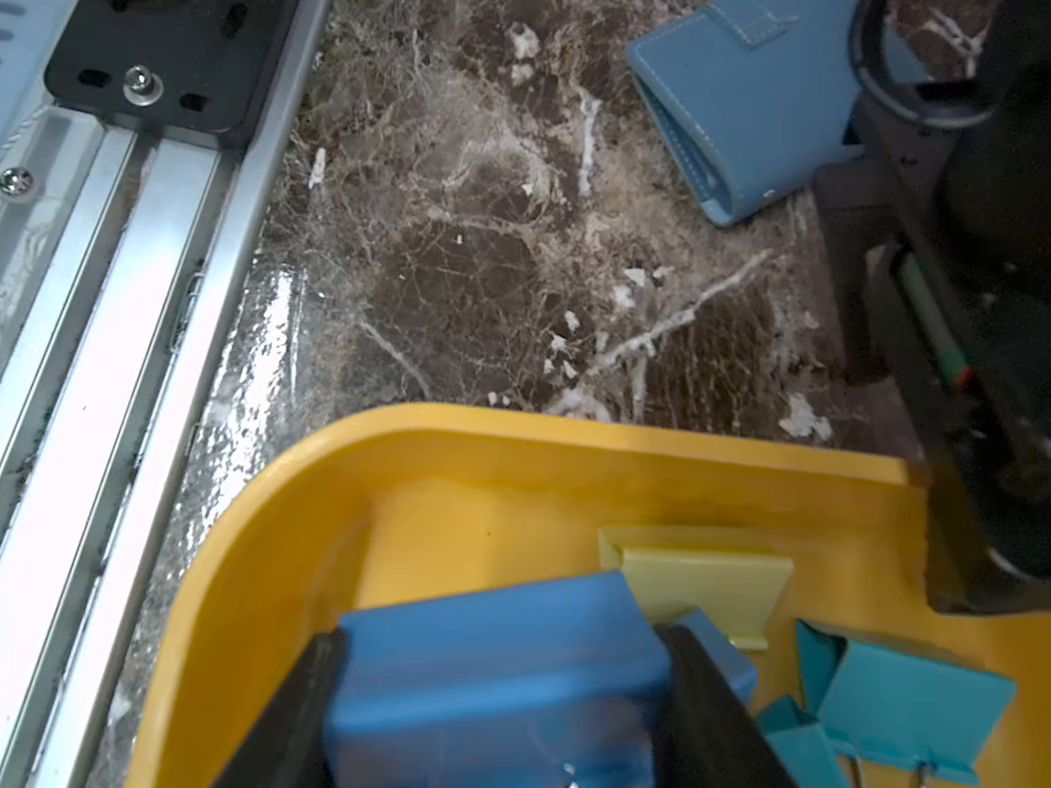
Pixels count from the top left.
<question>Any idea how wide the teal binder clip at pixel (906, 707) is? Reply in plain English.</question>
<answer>I'd estimate 34mm.</answer>
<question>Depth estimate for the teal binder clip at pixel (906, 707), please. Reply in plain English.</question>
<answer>163mm, roughly.</answer>
